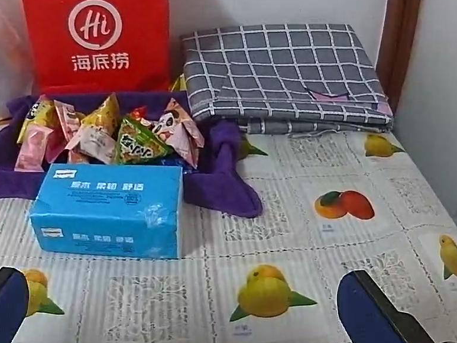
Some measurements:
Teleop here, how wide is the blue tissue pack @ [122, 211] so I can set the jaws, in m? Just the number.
0.096
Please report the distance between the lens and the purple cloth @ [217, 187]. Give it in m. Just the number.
0.413
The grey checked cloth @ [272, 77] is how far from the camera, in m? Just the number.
0.569
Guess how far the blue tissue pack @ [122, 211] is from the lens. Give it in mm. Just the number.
341
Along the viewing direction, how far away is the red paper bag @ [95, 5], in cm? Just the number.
49.0
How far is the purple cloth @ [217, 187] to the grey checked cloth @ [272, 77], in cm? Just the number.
25.3
